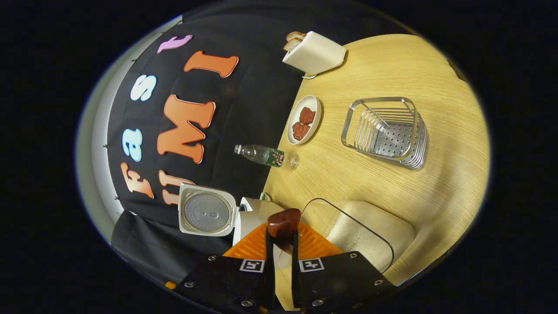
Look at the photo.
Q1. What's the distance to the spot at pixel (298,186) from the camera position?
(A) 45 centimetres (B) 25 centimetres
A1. A

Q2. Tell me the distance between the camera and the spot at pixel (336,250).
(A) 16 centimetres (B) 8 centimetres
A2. B

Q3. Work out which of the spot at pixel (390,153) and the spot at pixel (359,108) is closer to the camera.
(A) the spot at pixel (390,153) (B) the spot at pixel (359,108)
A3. A

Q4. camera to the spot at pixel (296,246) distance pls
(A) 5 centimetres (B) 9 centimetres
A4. B

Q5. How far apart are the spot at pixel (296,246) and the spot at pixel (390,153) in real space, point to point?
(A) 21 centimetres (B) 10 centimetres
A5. A

